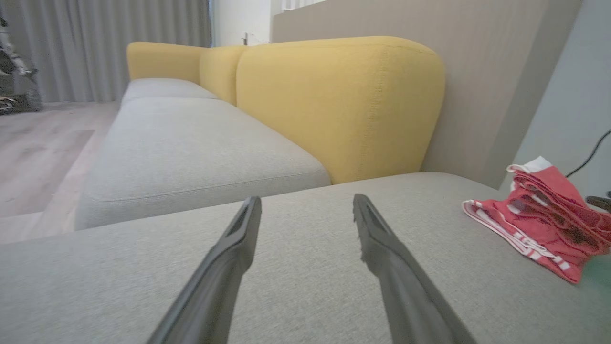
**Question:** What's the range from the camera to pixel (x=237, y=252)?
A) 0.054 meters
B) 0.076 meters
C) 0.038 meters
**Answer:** B

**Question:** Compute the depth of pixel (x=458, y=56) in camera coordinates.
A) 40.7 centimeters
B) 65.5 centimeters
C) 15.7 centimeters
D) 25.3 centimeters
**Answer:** B

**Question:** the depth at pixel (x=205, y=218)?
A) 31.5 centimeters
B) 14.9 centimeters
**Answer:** A

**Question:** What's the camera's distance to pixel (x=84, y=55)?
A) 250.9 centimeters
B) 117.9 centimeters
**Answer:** A

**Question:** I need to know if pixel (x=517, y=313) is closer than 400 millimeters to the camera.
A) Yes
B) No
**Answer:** A

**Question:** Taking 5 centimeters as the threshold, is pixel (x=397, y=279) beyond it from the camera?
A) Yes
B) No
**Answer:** A

